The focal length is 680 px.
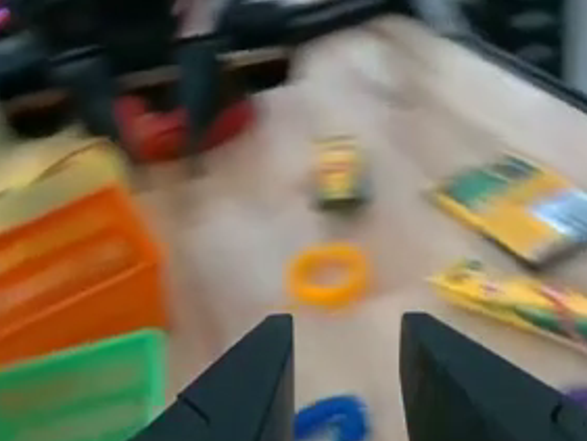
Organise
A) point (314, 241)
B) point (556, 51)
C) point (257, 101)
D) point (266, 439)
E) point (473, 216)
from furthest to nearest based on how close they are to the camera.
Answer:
1. point (556, 51)
2. point (257, 101)
3. point (314, 241)
4. point (473, 216)
5. point (266, 439)

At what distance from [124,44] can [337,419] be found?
240 mm

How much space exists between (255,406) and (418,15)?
2.414 ft

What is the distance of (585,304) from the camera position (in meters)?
0.337

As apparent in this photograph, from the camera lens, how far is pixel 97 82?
38.4cm

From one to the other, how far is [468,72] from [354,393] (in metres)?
0.371

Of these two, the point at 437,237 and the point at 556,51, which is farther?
the point at 556,51

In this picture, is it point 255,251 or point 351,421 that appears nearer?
point 351,421

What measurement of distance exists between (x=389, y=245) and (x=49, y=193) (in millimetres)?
247

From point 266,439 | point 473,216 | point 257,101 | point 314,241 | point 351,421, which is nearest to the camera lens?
point 266,439

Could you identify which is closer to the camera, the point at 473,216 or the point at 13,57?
the point at 13,57

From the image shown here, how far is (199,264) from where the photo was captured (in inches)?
18.52

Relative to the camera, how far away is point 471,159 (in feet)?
1.643

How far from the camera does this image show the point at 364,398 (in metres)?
0.347

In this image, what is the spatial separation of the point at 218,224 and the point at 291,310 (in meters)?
0.119

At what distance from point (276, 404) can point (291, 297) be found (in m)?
0.346

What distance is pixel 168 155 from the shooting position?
23.51 inches

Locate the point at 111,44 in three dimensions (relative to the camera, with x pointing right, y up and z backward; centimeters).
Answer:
(-10.5, 10.2, -39.0)

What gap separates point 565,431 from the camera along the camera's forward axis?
68mm

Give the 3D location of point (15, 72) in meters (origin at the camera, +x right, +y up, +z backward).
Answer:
(-0.158, 0.084, -0.383)

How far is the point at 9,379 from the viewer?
1.100 ft

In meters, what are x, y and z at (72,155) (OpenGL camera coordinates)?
(-0.198, 0.058, -0.602)

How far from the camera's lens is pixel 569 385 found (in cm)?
32.6
